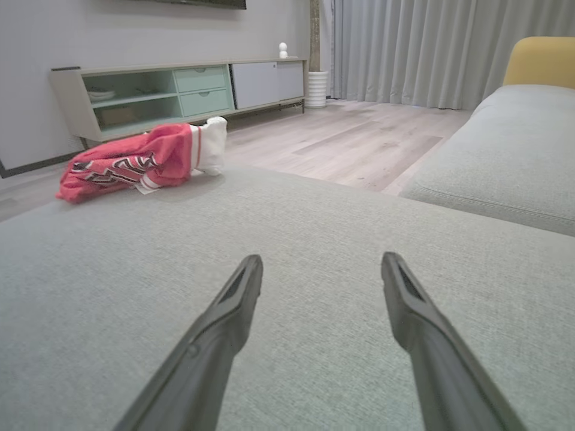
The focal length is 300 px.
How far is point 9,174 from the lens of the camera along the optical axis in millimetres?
1812

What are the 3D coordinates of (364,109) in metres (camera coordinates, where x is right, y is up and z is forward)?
(0.860, 1.183, 3.316)

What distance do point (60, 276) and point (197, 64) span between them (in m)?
2.146

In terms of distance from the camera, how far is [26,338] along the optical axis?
23.4cm

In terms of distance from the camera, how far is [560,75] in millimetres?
1899

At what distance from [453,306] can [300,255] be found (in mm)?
135

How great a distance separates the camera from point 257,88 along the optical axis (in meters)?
2.558

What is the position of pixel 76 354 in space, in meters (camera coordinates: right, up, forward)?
(-0.150, -0.099, 0.214)

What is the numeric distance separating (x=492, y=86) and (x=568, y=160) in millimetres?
3060

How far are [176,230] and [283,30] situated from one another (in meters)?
3.280

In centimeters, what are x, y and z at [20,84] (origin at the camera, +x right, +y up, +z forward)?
(-146.6, 71.9, 176.1)

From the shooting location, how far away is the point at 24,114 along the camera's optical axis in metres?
1.805

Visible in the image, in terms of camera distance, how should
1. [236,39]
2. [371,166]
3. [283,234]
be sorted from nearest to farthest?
[283,234] → [371,166] → [236,39]

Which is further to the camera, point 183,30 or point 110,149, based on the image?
point 183,30

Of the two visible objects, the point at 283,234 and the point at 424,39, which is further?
the point at 424,39

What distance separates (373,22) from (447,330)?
4114mm

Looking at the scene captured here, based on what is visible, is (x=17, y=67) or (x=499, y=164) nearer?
(x=499, y=164)

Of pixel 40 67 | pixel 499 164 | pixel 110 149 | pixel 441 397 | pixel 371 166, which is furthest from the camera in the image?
pixel 40 67

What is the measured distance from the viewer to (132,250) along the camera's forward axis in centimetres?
31.7

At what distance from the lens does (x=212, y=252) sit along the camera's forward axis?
29.5cm

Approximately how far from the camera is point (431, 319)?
71 mm

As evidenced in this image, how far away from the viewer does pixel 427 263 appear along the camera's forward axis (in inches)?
9.77

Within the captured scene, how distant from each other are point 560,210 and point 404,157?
4.588 feet
